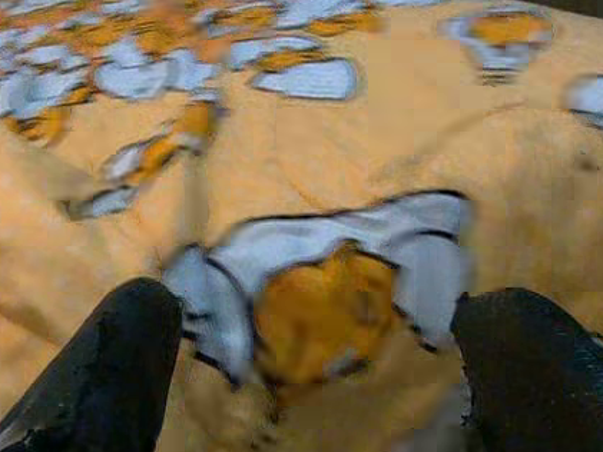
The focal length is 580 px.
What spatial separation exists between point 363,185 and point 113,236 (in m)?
0.220

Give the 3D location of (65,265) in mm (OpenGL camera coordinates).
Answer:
(-155, -26, -374)

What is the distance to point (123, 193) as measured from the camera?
0.464m

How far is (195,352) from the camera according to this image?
1.329 ft

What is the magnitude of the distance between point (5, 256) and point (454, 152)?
38.8cm

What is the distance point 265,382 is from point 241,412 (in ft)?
0.096

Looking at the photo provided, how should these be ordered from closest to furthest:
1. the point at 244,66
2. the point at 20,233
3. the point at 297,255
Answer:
the point at 20,233
the point at 297,255
the point at 244,66

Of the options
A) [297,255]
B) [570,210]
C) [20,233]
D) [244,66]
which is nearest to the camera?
[20,233]

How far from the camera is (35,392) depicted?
0.213 feet

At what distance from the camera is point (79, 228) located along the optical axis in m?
0.395

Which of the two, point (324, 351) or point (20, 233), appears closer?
point (20, 233)

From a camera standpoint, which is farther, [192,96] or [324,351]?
[192,96]

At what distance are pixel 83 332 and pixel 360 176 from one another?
450 millimetres

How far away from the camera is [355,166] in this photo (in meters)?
0.527

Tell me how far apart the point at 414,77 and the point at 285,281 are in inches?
12.68

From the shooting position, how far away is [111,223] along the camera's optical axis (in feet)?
1.348

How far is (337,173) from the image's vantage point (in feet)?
1.706

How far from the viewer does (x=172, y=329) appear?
97 mm

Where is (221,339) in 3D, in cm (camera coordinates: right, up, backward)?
(-5.9, -8.4, -42.1)

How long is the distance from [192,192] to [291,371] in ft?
0.530

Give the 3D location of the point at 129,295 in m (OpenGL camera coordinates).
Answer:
(-0.028, -0.011, -0.094)

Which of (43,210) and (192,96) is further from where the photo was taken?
(192,96)

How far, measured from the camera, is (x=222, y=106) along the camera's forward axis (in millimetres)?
618
